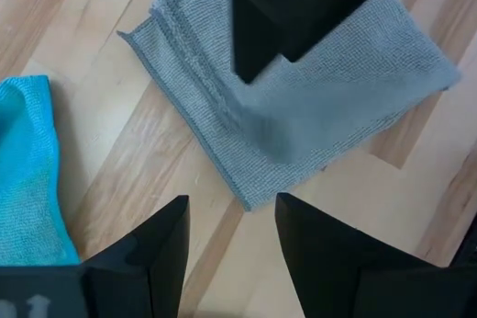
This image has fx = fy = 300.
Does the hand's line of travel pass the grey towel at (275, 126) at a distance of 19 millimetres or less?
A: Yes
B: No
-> B
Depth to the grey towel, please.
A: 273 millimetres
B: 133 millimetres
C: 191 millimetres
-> C
